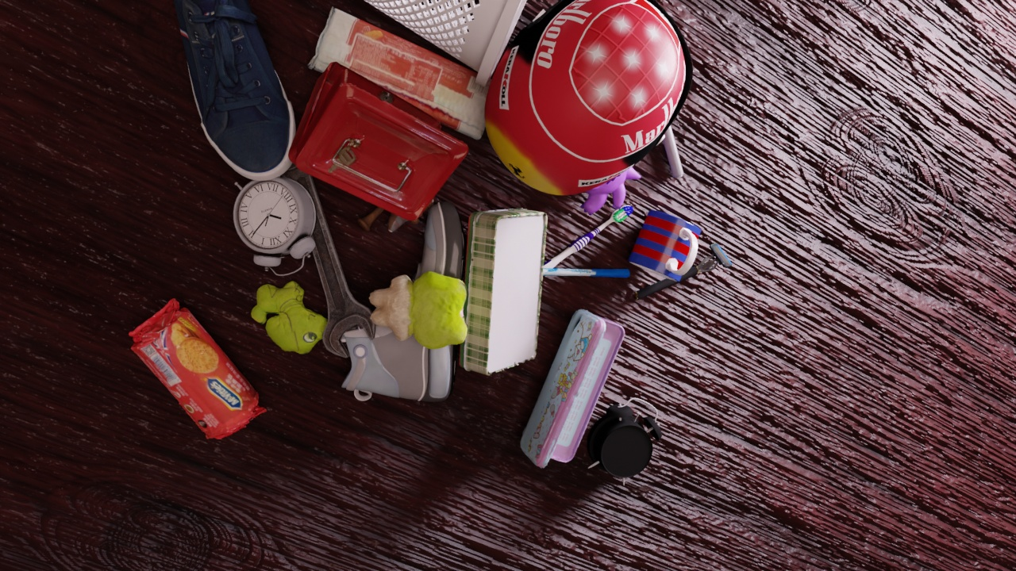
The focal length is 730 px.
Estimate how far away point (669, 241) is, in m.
0.935
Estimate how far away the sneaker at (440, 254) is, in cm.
91.9
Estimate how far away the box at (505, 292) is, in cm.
92.9
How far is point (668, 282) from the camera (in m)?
1.023
